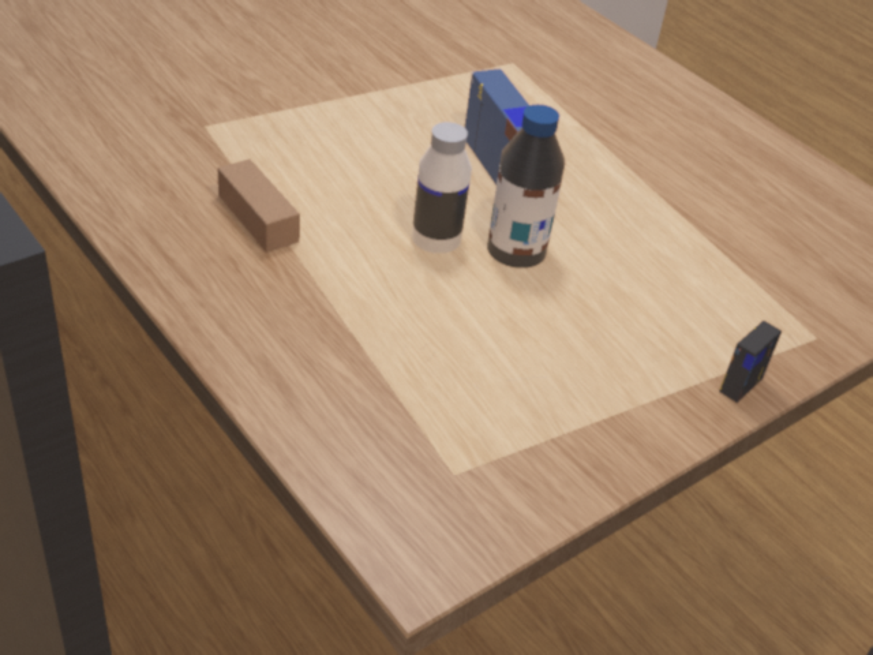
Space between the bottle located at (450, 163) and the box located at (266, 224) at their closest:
0.101 metres
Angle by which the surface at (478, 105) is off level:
90 deg
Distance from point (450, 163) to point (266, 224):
0.166 metres
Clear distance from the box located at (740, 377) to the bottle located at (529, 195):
0.200 metres
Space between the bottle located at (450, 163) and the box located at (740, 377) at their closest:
0.265 metres
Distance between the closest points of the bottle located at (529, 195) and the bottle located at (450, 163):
0.023 metres
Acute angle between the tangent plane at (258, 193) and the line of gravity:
90 deg
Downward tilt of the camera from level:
42 deg
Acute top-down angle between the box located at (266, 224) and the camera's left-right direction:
56 deg
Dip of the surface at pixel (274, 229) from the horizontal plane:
89 deg
